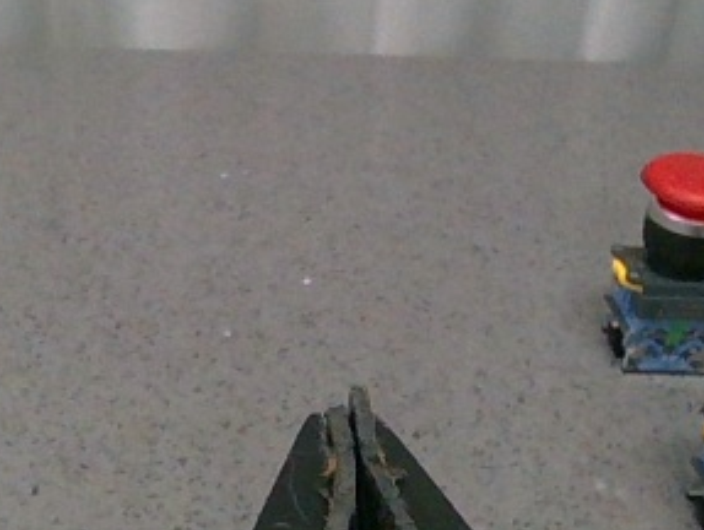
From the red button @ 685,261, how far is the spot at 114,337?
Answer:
~20.9 cm
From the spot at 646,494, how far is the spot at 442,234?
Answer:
~16.9 cm
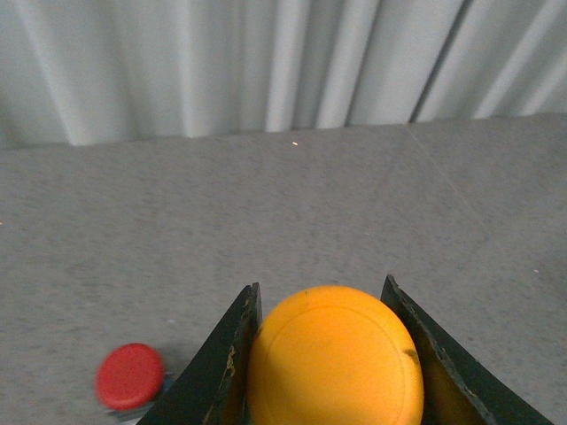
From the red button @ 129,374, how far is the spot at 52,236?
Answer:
~21.6 cm
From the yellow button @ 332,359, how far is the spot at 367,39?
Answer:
~47.5 cm
